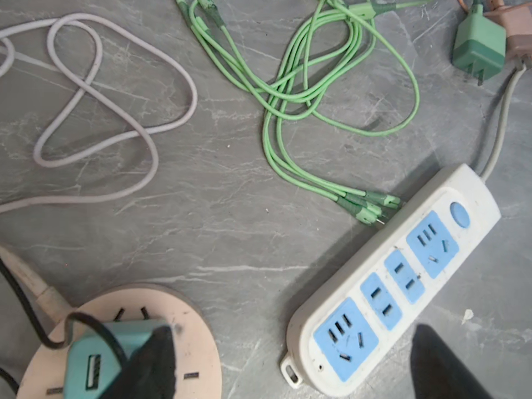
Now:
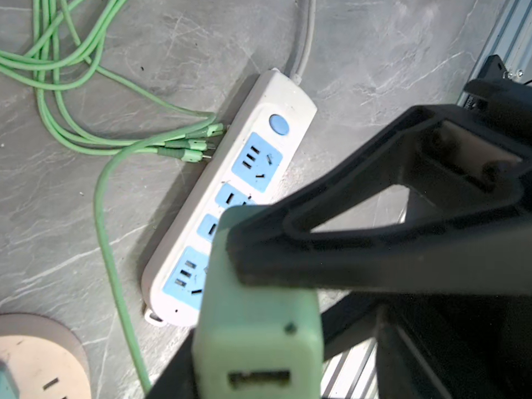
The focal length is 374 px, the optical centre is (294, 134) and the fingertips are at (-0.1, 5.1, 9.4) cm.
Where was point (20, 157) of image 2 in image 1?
[236, 160]
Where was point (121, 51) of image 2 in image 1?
[331, 108]
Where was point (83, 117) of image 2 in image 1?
[290, 147]
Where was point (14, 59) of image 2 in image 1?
[263, 84]
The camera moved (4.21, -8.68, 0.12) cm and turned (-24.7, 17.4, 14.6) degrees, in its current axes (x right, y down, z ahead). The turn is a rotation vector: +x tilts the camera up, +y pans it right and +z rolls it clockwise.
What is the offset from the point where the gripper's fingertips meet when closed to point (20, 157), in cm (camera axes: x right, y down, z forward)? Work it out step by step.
Match in image 1: (236, 160)
Lens distortion: small
Without the rotation = (236, 160) rotated by (24.7, -17.4, -14.6) degrees = (89, 20)
Disparity in y = 20 − 157 = -137 px
Pixels from centre = 20 − 134 = -114 px
Depth = (focal length × move down − pixels from centre × move ahead) / disparity = (374 × (-8.68) − (-114) × 0.12) / (-137) = (-3246.32 − (-13.68)) / (-137) = -3232.64 / (-137) = 23.6 cm
Right of the camera = (x − centre x) × depth / focal length = (20 − 294) × 23.6 / 374 = -17.3 cm
Down from the camera = (y − centre y) × depth / focal length = (157 − 134) × 23.6 / 374 = 1.5 cm
Offset = (right, down, depth) − fingertips = (-17.3, 1.5, 23.6) − (-0.1, 5.1, 9.4) = (-17.2, -3.6, 14.2) cm
Between the fingers? no
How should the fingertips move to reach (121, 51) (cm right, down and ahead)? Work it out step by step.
Match in image 1: (331, 108)
Lens distortion: small
Without the rotation = (331, 108) rotated by (24.7, -17.4, -14.6) degrees = (180, -67)
Disparity in y = -67 − 51 = -118 px
Pixels from centre = -67 − 134 = -201 px
Depth = (focal length × move down − pixels from centre × move ahead) / disparity = (374 × (-8.68) − (-201) × 0.12) / (-118) = (-3246.32 − (-24.12)) / (-118) = -3222.2 / (-118) = 27.3 cm
Right of the camera ≈ -12.7 cm
Down from the camera ≈ -5.7 cm
Offset = (right, down, depth) − fingertips = (-12.7, -5.7, 27.3) − (-0.1, 5.1, 9.4) = (-12.6, -10.8, 17.9) cm
Between the fingers? no
